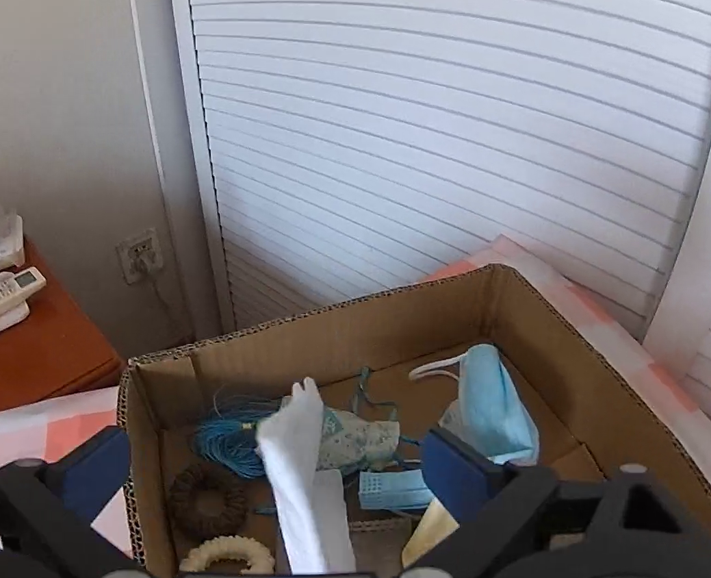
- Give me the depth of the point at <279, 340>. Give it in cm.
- Depth: 28.8 cm.
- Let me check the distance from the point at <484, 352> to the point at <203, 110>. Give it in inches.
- It's about 26.0 in.
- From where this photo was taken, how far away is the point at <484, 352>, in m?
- Its depth is about 0.283 m.
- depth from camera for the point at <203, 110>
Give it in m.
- Close to 0.766 m.
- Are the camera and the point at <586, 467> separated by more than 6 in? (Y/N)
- Y.
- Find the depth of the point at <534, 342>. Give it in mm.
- Around 311 mm.
